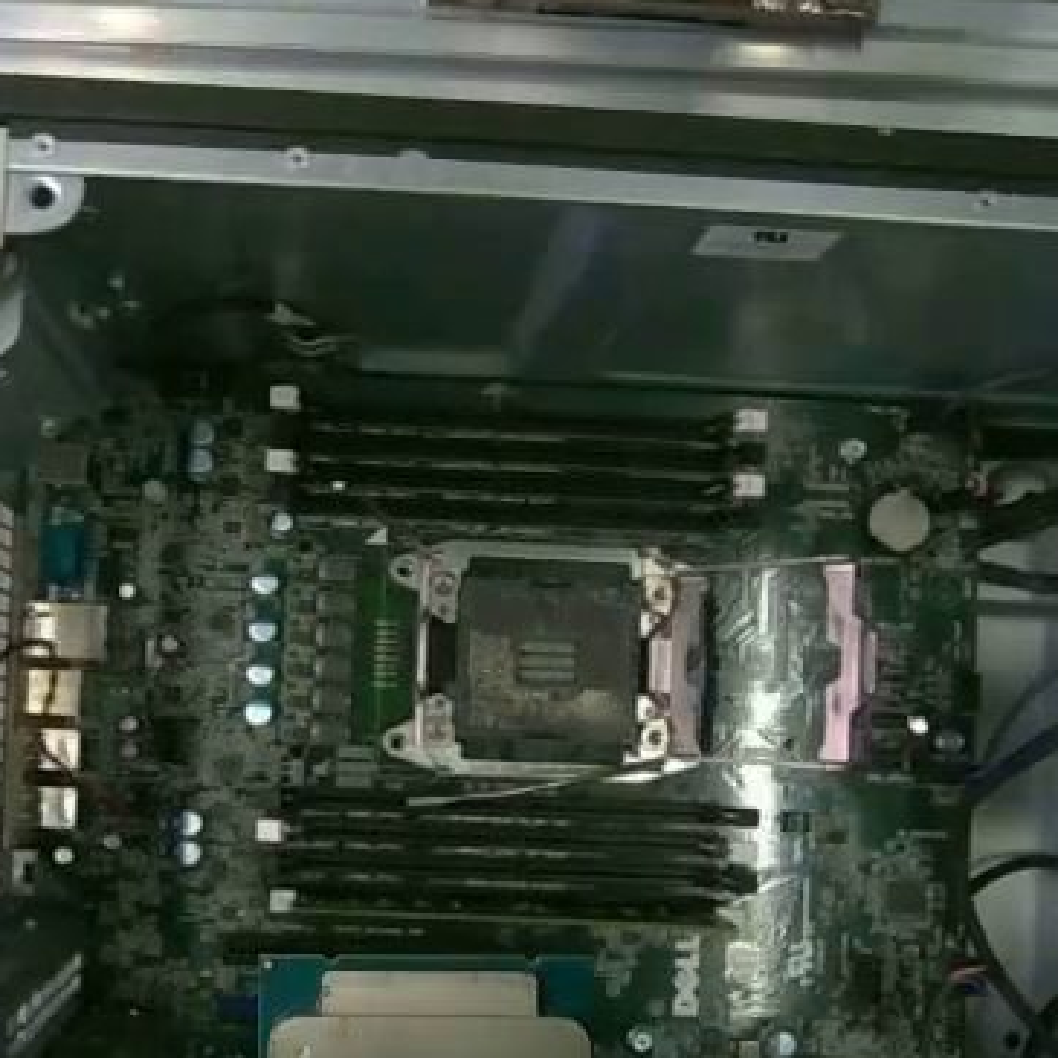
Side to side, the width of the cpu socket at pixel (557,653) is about 9.1 centimetres.
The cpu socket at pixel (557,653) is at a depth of 37.2 centimetres.
